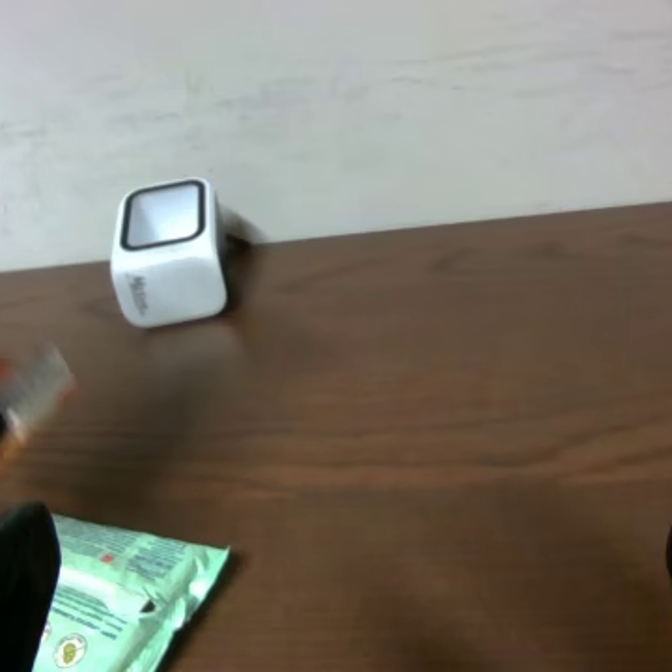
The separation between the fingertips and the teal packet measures 20.0 cm.
